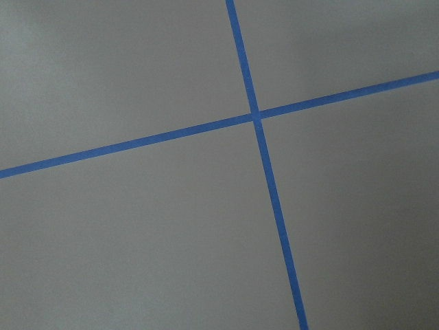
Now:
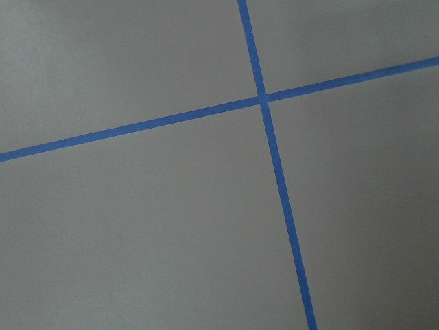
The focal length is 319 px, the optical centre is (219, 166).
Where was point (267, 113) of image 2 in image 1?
[260, 129]
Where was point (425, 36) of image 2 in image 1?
[413, 54]
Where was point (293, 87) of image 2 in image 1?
[285, 104]
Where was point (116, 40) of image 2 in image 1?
[113, 60]
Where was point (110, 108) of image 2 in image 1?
[107, 125]
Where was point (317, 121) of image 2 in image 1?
[308, 137]
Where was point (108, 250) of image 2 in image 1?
[105, 264]
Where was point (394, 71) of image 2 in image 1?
[382, 88]
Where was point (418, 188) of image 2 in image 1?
[408, 202]
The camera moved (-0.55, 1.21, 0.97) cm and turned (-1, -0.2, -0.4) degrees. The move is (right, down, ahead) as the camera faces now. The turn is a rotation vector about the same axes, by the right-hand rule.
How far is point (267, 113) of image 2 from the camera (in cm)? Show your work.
Same point in image 1: (260, 129)
Lens distortion: small
With the camera's turn undone = (260, 129) rotated by (1, 0.2, 0.4) degrees = (262, 124)
Disparity in y = 124 - 113 = 11 px
Pixels from centre = 124 - 166 = -42 px
Depth = (focal length * move down - pixels from centre * move ahead) / disparity = (319 * 1.21 - (-42) * 0.97) / 11 = (385.99 - (-40.74)) / 11 = 426.73 / 11 = 38.8 cm
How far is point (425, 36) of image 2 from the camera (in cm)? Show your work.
Same point in image 1: (413, 54)
Lens distortion: small
With the camera's turn undone = (413, 54) rotated by (1, 0.2, 0.4) degrees = (417, 49)
Disparity in y = 49 - 36 = 13 px
Pixels from centre = 49 - 166 = -117 px
Depth = (focal length * move down - pixels from centre * move ahead) / disparity = (319 * 1.21 - (-117) * 0.97) / 13 = (385.99 - (-113.49)) / 13 = 499.48 / 13 = 38.4 cm
